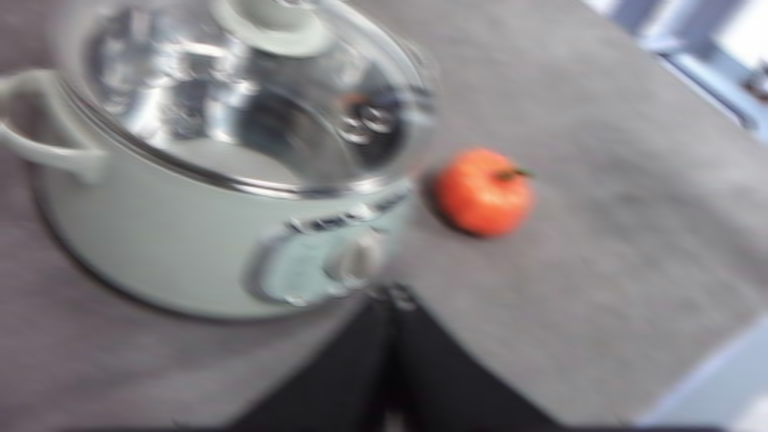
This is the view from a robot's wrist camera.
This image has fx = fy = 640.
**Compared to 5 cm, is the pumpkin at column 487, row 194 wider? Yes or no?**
yes

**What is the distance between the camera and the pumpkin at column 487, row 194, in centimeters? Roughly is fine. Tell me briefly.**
From the viewpoint of this photo, the pumpkin at column 487, row 194 is 54 cm away.

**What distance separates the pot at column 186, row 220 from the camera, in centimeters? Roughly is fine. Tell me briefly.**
The z-distance from the camera to the pot at column 186, row 220 is 34 cm.

